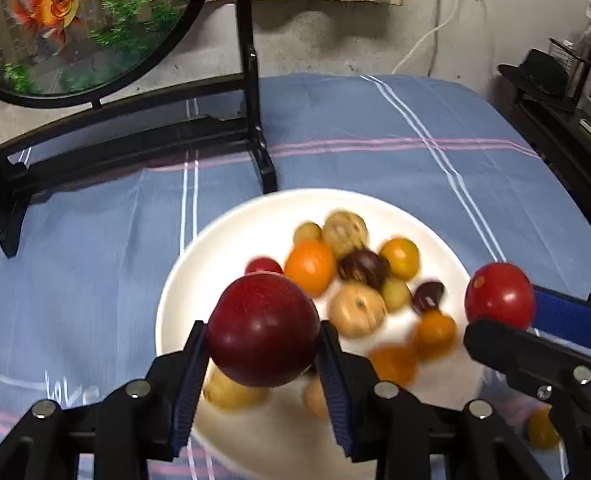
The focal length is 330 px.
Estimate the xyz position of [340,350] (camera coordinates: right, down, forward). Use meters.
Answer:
(0.015, 0.035, 0.099)

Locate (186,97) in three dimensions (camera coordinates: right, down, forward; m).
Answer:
(-0.112, -0.153, 0.308)

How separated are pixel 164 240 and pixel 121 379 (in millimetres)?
143

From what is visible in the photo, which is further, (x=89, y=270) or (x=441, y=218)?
(x=441, y=218)

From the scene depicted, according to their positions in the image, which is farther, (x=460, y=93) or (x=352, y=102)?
(x=460, y=93)

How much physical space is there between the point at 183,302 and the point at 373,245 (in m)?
0.174

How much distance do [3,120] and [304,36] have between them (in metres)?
1.097

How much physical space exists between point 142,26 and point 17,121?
1021 mm

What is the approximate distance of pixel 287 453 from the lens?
184mm

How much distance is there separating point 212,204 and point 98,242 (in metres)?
0.132

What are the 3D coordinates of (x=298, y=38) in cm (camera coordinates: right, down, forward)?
(2.4, -61.7, 86.2)

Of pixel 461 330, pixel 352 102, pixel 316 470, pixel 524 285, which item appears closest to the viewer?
pixel 524 285

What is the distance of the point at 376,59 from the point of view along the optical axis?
0.946 metres

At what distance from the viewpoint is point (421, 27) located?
0.850 m

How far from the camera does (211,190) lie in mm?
356

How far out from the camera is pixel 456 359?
223mm

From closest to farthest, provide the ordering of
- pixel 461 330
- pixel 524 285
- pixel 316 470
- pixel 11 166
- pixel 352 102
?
1. pixel 524 285
2. pixel 316 470
3. pixel 461 330
4. pixel 11 166
5. pixel 352 102

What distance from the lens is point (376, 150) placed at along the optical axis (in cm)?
38.3

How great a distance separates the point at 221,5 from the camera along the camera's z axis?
0.729 meters

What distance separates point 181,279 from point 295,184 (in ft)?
0.562

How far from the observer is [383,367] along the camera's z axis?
0.200m

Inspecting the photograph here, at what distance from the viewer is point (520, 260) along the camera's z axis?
28.9 cm

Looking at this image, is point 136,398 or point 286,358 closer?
point 136,398
